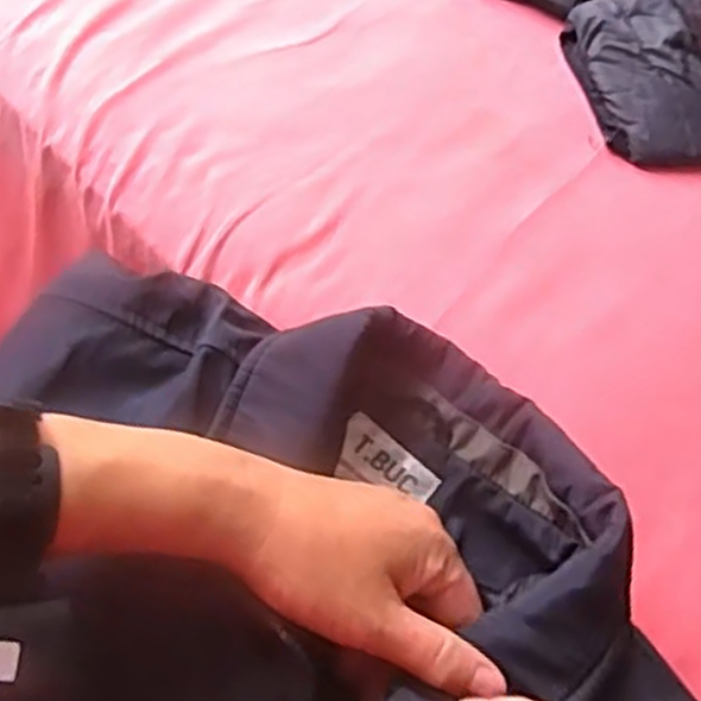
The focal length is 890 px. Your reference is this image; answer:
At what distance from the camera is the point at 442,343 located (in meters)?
0.463

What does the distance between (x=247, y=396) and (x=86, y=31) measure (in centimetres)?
35.7

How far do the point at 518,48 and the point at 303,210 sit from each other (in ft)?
0.710

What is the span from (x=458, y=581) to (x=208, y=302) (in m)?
0.167

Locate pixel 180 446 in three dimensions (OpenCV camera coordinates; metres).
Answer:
(-0.065, 0.034, 0.335)

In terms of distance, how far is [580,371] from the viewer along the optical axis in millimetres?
580

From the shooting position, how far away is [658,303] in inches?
24.00

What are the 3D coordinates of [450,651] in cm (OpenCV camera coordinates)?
(3.4, 10.8, 35.9)

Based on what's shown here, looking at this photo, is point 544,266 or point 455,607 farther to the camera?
point 544,266

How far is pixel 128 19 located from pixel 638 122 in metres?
0.375

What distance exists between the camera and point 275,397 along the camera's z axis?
41.3cm

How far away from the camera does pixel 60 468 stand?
11.92 inches

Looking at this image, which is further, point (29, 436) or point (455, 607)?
point (455, 607)

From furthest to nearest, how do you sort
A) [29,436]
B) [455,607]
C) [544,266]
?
1. [544,266]
2. [455,607]
3. [29,436]

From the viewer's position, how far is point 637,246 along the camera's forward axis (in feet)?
2.037

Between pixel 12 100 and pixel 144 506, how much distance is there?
40.5cm

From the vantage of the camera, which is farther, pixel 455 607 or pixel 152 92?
pixel 152 92

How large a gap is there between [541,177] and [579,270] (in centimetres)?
6.9

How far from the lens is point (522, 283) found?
23.37 inches

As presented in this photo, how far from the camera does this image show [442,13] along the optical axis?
2.182 feet

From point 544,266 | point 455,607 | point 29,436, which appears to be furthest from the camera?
point 544,266

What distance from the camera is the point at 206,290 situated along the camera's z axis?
17.18 inches

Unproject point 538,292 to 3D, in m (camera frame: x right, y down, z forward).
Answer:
(0.117, -0.041, 0.595)
